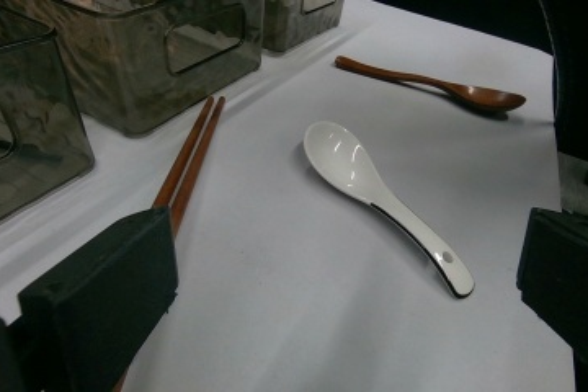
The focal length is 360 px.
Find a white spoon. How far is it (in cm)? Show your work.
Position in the image: (335, 151)
Edge pixels: (309, 127), (472, 290)
Span in the image = sqrt((472 - 309)^2 + (290 - 127)^2) = 231 px
Physical span ≈ 13.4 cm
Distance from the camera = focal length * physical span / span in the image = 360 * 13.4 / 231 = 20.9 cm
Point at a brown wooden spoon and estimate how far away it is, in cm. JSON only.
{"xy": [489, 100], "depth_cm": 32.6}
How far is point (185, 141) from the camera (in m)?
0.23
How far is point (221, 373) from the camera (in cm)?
13.9
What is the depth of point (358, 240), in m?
0.20
